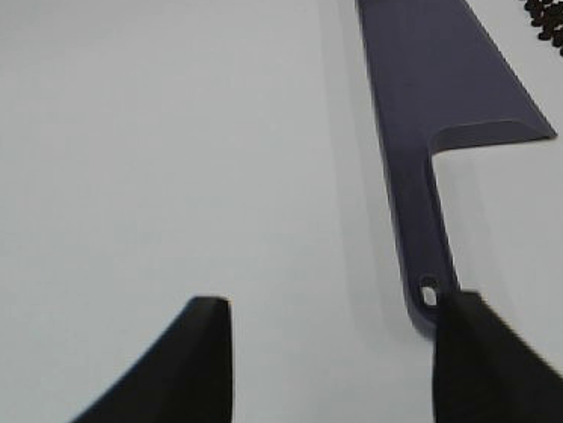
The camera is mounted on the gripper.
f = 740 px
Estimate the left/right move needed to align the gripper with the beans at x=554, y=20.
right 140 mm

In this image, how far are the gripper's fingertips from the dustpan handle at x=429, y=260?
233 mm

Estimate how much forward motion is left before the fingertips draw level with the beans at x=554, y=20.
341 mm

